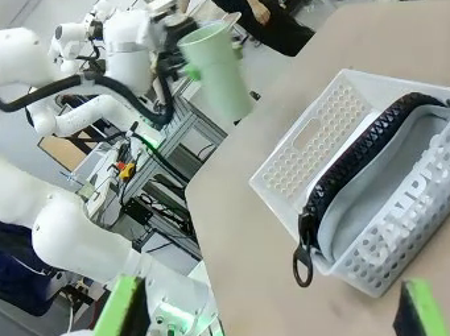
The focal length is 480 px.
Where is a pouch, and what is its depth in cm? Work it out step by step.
Location: (375, 171)
Edge pixels: (293, 264), (427, 95)
Size in pixels = √((427 - 293)² + (264 - 95)²) = 216 px
True size ≈ 20.9 cm
Depth = focal length × true size / size in pixels = 480 × 20.9 / 216 = 46.4 cm
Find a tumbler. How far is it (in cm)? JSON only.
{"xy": [218, 73], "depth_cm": 78.6}
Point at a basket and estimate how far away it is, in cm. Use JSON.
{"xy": [317, 144], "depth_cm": 67.4}
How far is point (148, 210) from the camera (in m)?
2.261
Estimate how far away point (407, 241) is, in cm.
42.2
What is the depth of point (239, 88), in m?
0.815
